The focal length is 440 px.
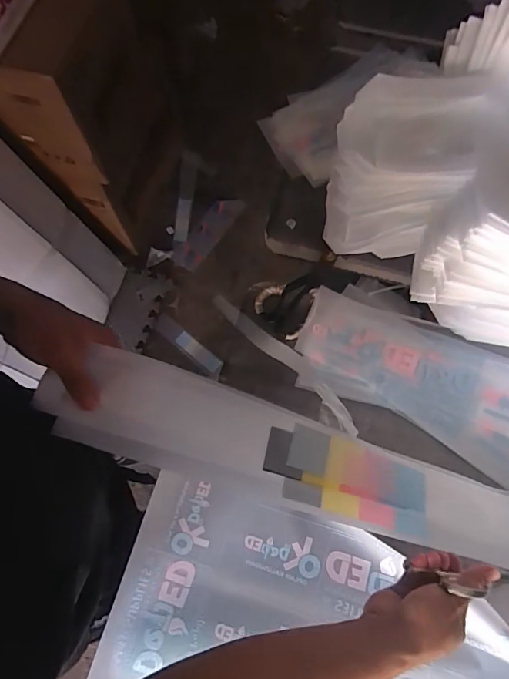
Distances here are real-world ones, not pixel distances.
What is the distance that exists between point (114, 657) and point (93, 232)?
121.9 centimetres

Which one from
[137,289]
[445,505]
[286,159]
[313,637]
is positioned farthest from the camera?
[137,289]

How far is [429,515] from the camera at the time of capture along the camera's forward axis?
0.467 meters

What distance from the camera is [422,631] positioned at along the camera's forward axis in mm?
331

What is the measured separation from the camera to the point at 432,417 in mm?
558

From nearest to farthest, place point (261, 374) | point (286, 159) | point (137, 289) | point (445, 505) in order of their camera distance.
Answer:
1. point (445, 505)
2. point (261, 374)
3. point (286, 159)
4. point (137, 289)

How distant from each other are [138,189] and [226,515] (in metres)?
1.329

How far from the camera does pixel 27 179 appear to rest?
1116 millimetres

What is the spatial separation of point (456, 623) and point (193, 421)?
0.291 metres

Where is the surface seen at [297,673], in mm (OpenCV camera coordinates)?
(34, 258, 315)

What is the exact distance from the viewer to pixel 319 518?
513mm

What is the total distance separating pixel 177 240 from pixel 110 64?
1.823 ft

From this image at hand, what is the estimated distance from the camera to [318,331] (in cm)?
60.2

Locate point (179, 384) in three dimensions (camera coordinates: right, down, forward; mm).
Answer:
(-70, 45, 418)

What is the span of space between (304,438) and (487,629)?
0.870ft

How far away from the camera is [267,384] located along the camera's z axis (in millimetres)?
581

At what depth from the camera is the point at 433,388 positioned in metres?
0.565

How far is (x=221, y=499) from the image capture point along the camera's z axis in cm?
53.0

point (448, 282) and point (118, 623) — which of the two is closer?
point (448, 282)

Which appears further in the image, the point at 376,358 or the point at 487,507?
the point at 376,358

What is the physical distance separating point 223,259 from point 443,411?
3.859 feet

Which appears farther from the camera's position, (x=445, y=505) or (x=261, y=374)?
(x=261, y=374)

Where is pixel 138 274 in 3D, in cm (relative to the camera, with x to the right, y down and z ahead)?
(-39.9, -21.4, 156.3)
